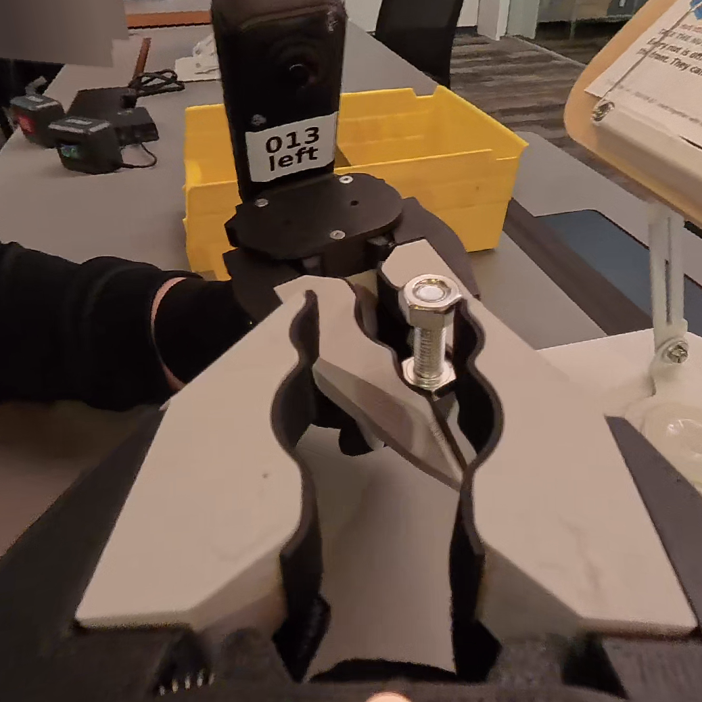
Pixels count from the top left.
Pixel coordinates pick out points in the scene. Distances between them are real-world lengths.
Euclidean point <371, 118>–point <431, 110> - 7 centimeters
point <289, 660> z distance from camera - 24 centimeters
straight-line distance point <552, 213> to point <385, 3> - 148 centimeters
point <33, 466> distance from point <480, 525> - 34 centimeters
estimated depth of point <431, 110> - 62 centimeters
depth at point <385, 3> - 172 centimeters
